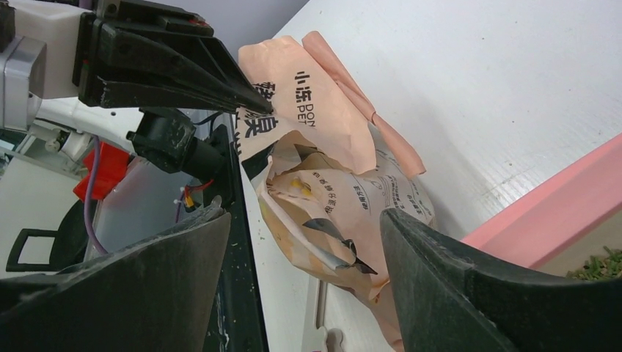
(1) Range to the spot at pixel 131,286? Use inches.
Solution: About 2.7 in.
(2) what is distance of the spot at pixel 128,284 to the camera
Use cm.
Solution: About 6.7 cm.
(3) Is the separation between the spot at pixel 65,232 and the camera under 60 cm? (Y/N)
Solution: N.
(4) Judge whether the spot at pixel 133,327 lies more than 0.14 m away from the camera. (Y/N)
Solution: N.
